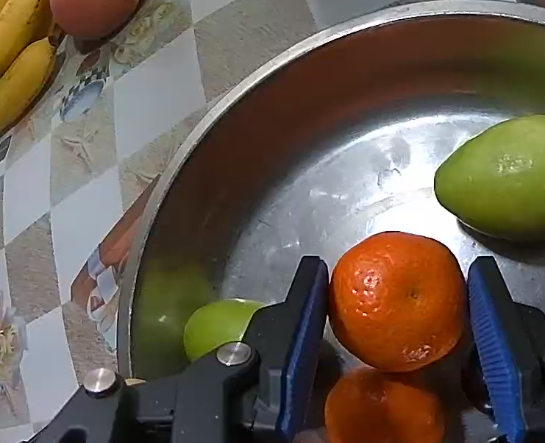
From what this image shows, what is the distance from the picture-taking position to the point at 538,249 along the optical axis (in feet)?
0.44

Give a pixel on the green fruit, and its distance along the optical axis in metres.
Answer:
(219,329), 0.154 metres

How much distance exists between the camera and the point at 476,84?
0.490 ft

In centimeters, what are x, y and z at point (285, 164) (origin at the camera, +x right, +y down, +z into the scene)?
(0.5, -2.3, 18.5)

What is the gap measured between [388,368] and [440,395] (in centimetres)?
4.1

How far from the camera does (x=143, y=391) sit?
0.08m

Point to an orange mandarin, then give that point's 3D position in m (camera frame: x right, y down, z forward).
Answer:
(397, 299), at (0.030, 0.020, 0.108)

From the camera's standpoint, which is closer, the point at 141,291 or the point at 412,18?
the point at 412,18

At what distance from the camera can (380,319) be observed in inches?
4.29

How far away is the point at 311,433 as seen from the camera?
6.30 inches

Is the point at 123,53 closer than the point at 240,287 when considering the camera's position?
No

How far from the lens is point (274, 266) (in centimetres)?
18.3

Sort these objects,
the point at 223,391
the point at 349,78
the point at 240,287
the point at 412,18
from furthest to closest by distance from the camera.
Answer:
1. the point at 240,287
2. the point at 349,78
3. the point at 412,18
4. the point at 223,391

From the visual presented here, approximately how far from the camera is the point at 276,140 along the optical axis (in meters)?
0.18

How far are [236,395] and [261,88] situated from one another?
0.403 feet

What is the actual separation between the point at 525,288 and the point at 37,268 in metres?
0.28

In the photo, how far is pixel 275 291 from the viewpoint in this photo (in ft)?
0.59

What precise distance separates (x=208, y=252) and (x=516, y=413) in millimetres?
143

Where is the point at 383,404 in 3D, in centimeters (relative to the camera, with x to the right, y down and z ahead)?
(2.9, 5.4, 12.2)
